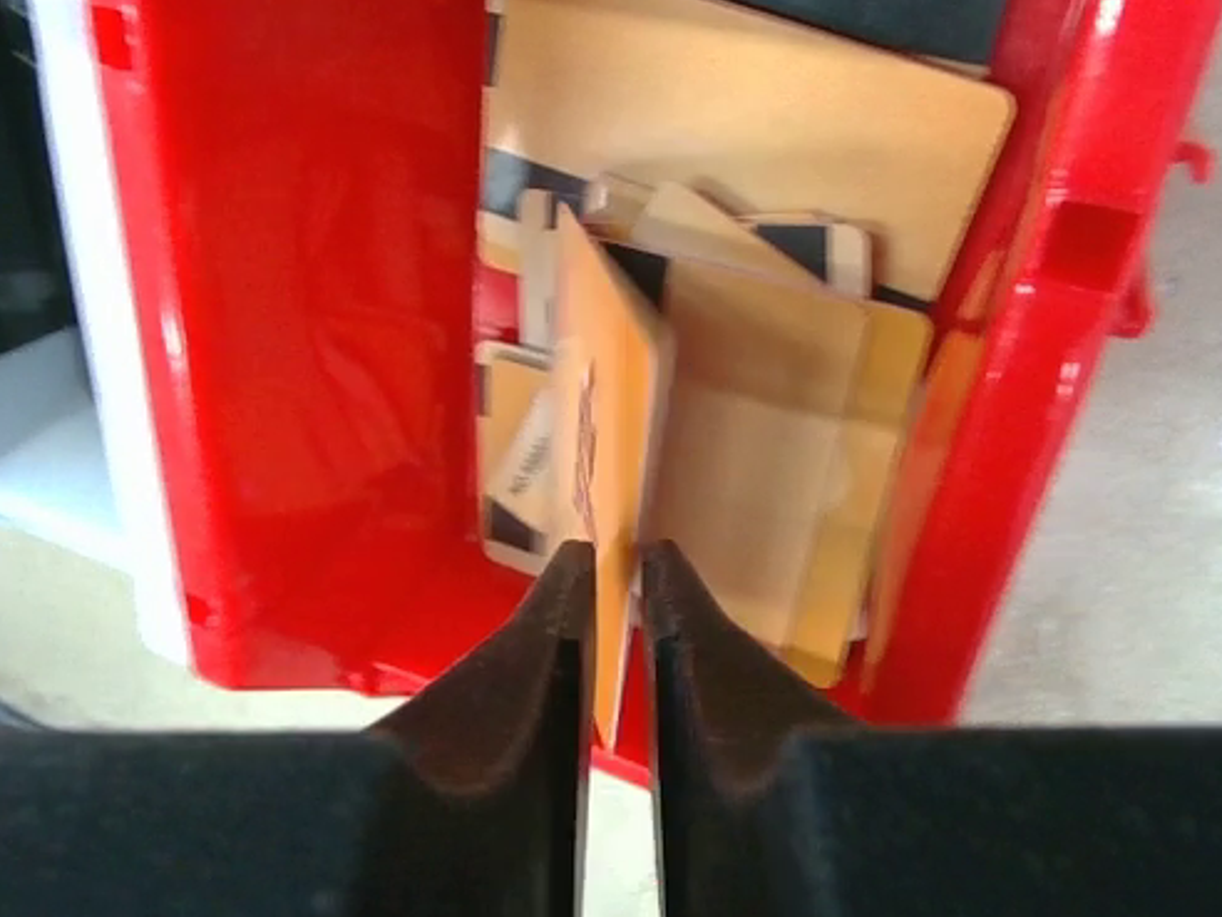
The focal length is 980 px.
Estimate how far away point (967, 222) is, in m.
0.15
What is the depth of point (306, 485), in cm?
16.6
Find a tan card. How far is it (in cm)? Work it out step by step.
Position in the image: (644, 80)
Edge pixels: (500, 39), (976, 198)
Span in the image = √((976 - 500)² + (198 - 39)²) = 502 px
True span ≈ 8.4 cm
Depth = focal length × true span / span in the image = 980 × 8.4 / 502 = 16.4 cm
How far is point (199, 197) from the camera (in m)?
0.13
